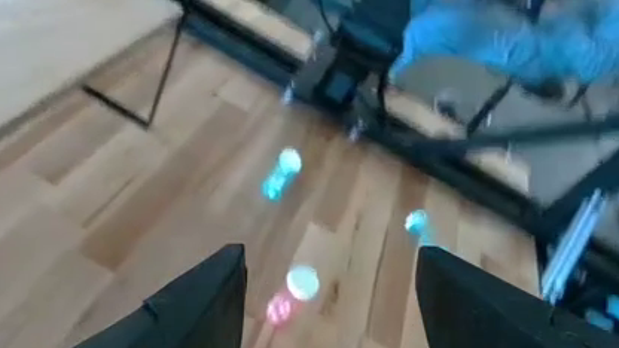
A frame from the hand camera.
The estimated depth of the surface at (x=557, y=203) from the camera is 675 mm.
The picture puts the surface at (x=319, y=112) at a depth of 686 mm.
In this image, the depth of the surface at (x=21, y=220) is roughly 389 mm.
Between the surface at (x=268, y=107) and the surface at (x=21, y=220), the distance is 335 mm.
